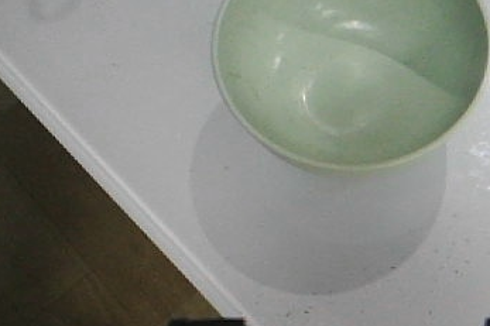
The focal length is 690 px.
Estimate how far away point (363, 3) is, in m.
0.375
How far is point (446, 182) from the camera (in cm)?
37.4
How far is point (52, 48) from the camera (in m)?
0.402
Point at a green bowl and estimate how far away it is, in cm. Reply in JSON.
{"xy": [352, 38], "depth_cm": 38.0}
